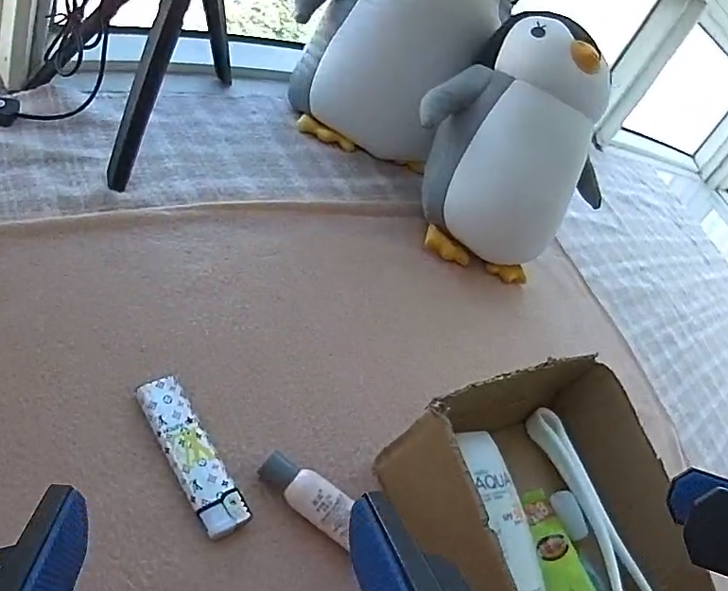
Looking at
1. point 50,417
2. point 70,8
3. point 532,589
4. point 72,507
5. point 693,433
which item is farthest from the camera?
point 693,433

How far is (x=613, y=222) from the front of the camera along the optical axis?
74.7cm

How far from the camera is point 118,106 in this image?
41.4 cm

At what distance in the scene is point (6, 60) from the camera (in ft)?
1.164

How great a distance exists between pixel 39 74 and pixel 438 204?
1.072 ft

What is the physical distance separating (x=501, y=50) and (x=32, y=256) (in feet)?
1.178

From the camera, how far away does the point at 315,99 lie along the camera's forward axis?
48.9 centimetres

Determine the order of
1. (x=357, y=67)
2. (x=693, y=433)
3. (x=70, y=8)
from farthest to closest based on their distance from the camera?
(x=693, y=433), (x=357, y=67), (x=70, y=8)

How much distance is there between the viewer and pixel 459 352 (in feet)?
1.323

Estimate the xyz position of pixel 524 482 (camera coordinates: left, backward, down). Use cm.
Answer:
(-10.6, -34.9, 11.4)

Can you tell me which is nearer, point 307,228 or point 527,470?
point 527,470

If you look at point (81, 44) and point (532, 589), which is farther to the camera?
point (81, 44)

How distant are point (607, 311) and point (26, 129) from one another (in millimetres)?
546

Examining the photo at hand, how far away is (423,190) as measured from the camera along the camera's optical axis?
481 millimetres

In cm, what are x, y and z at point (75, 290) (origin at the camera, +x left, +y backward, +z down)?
(15.5, -28.8, -0.4)

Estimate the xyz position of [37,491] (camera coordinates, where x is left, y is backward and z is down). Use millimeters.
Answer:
(138, -213, 85)

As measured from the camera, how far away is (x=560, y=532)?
320 mm

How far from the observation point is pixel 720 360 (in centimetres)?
68.5

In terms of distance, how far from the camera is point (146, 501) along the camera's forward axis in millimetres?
236

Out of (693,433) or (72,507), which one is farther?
(693,433)

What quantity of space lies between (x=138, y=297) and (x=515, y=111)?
295mm

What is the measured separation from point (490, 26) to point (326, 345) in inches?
11.88

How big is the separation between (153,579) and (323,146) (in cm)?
38.6
